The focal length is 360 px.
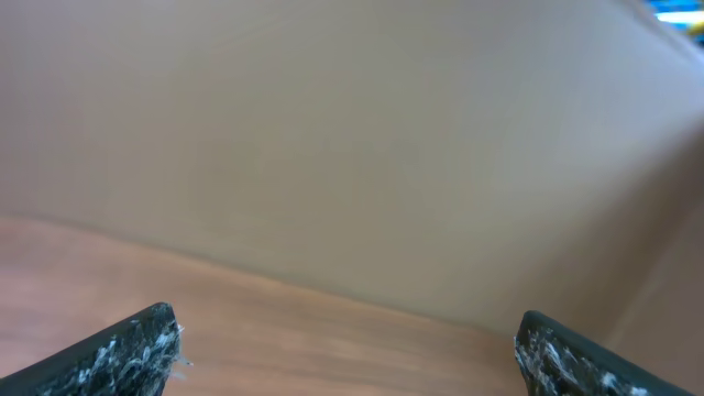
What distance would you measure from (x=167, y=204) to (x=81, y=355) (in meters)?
0.599

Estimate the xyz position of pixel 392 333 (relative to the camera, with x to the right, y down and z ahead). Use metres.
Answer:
(0.074, 0.255, 0.674)

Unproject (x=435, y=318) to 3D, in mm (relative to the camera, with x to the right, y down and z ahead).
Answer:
(185, 269, 803)

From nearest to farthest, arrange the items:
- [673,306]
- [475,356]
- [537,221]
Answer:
[475,356]
[537,221]
[673,306]

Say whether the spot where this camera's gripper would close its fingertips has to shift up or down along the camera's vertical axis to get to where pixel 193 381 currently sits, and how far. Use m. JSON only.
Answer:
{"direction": "down", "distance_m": 0.172}

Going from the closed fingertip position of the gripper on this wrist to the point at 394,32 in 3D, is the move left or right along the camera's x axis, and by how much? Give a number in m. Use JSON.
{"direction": "right", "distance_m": 0.070}

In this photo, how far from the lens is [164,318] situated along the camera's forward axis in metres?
0.088

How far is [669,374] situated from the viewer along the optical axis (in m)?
0.818

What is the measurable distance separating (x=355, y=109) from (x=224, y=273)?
370 millimetres

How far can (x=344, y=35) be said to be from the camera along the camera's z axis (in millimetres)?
580

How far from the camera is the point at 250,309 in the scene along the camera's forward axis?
567 mm

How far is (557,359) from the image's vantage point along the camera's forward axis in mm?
79

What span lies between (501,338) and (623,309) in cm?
36.2

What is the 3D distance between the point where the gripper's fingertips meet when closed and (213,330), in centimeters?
46.2

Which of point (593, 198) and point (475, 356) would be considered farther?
point (593, 198)

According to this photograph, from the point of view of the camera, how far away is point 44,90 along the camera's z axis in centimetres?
51.3

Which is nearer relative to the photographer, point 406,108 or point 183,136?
point 183,136

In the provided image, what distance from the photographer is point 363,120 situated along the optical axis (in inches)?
24.81

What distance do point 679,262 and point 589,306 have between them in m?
0.235

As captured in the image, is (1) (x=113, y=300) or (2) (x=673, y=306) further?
(2) (x=673, y=306)

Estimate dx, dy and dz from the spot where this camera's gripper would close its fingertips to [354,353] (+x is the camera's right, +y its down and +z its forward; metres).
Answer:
(0.004, 0.214, 0.475)

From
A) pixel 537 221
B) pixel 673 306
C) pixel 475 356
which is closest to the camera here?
pixel 475 356

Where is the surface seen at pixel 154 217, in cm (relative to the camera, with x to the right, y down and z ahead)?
(-33.7, 3.1, 60.3)

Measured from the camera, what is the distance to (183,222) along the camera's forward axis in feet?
2.021

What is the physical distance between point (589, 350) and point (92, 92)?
65.9 cm

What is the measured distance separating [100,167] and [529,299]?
0.921 meters

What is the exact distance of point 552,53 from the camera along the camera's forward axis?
0.670 metres
